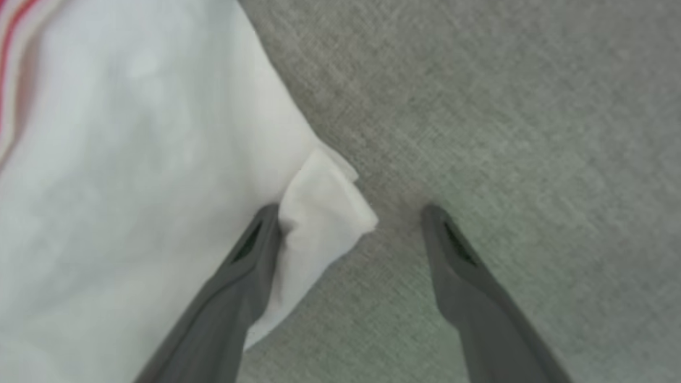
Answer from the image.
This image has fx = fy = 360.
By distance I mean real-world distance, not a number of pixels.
Tell me the distance between the point at x=432, y=124 and the point at x=432, y=184.
0.6 inches
Tell me the distance between the point at x=43, y=108 and the point at x=303, y=135.
2.4 inches
Tell me the distance between the point at x=43, y=115 and the point at x=177, y=192.
1.3 inches
Along the viewing direction, how far away is the point at x=43, y=115?
3.2 inches
What depth would a depth sensor at the camera report for the point at x=43, y=108?
3.2 inches
Estimate how far from the lens the point at x=303, y=135 is.
3.5 inches
I'd like the distance from the camera to the point at x=432, y=124.
3.6 inches
Find the distance between the point at x=177, y=192 and the camera.
3.6 inches
